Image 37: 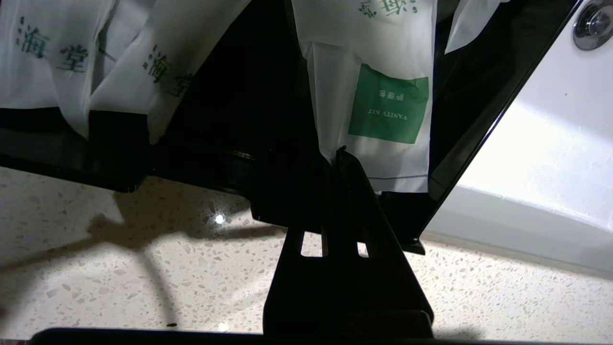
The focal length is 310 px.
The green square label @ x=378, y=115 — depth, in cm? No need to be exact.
roughly 13cm
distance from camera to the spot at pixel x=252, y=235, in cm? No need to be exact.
roughly 19cm
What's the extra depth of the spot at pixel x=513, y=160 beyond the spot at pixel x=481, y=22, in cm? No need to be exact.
roughly 24cm
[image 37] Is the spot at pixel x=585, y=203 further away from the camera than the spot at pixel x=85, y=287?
yes
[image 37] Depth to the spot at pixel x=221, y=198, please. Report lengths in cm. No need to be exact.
roughly 18cm
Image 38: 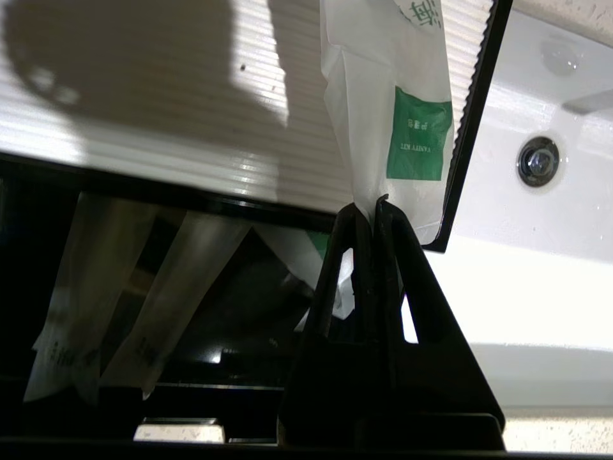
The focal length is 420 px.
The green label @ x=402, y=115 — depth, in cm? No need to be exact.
roughly 13cm
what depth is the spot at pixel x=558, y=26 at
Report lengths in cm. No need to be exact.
roughly 29cm
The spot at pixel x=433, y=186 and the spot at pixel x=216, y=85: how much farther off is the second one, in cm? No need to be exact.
roughly 3cm
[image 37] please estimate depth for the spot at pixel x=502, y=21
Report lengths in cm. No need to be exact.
roughly 13cm
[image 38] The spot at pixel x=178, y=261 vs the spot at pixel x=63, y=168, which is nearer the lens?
the spot at pixel x=63, y=168
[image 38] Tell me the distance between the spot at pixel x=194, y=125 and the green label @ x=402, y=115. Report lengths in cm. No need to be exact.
roughly 9cm
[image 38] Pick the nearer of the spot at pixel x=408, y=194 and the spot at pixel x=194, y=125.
the spot at pixel x=408, y=194
